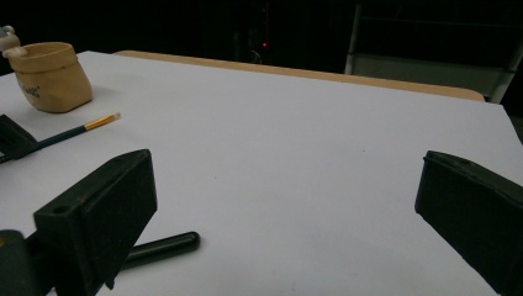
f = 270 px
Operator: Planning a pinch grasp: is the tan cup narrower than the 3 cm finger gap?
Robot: No.
